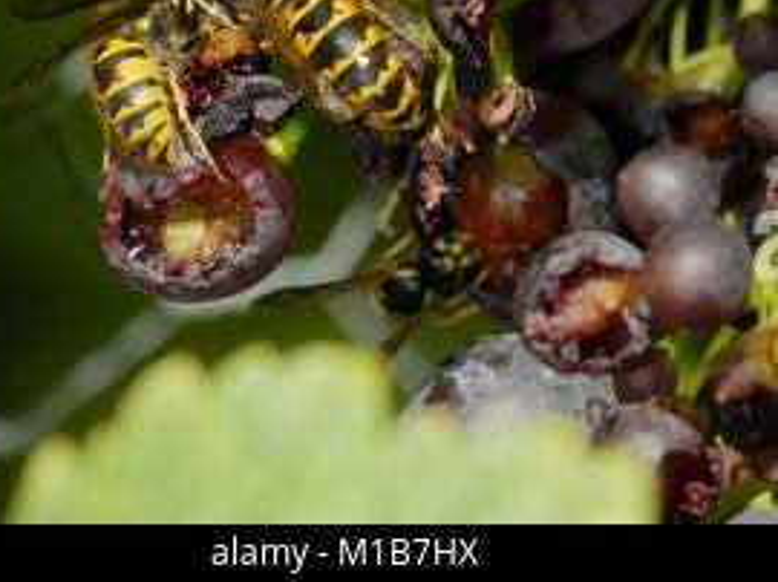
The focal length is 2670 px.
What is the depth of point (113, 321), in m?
0.169
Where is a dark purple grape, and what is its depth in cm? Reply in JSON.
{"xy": [511, 387], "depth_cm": 14.0}
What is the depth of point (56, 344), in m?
0.169
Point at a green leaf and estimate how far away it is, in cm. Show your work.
Location: (315, 456)
Edges: (44, 445), (644, 468)
Span in the image = sqrt((644 - 44)**2 + (468 - 445)**2) = 600 px
True span ~ 2.5 cm
Distance = focal length * true span / span in the image = 2670 * 2.5 / 600 = 11.1 cm
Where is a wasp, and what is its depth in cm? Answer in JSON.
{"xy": [131, 27], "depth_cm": 14.8}
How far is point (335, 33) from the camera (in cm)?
13.8
